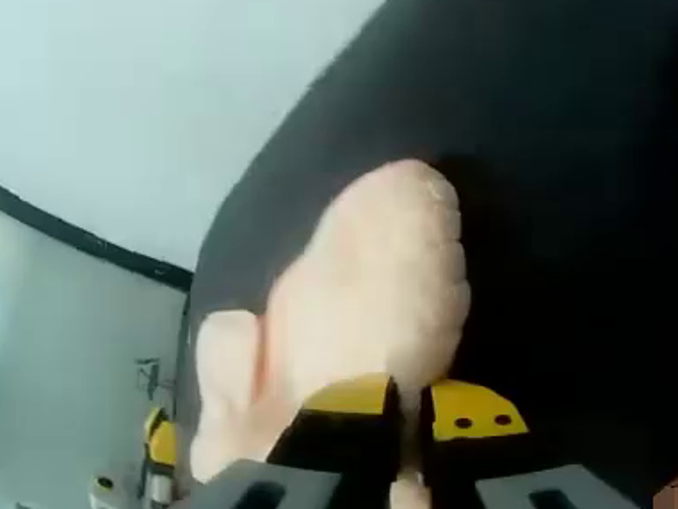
### In this picture, how far from the camera is the surface at (x=298, y=445)? (in centimeters) Just the number.
7.9

### In three-dimensional space, how far apart are the surface at (x=347, y=40) and the surface at (x=161, y=196)? (in centimeters) Just the number.
52.4

### The surface at (x=484, y=84) and the surface at (x=417, y=242): distance? (in centimeters) Just the number.
10.4

### Can you tell me whether the surface at (x=347, y=40) or the surface at (x=417, y=242) is closer to the camera?
surface at (x=417, y=242)

### Looking at this photo, what's the depth of the surface at (x=161, y=196)? (in centimeters) Just the number.
73.3

### Find the real distance, not the image one, between the surface at (x=419, y=337) and the surface at (x=481, y=178). (in centimeters) Just the number.
8.2

### At what distance from the camera does the surface at (x=484, y=84) appear? (in centimeters) Just the number.
17.0

### Guess how far the surface at (x=481, y=178) is from the lens. (in centimeters) Just the number.
15.7

